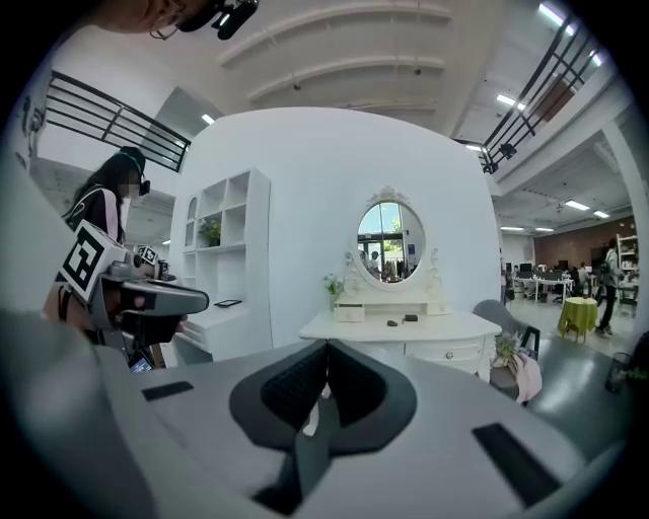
Input: what is distance of the vanity at (402, 327) to the camera
I need it in meters. Leave out the unit.
Output: 0.669
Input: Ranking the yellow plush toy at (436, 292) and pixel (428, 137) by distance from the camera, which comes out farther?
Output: no yellow plush toy visible
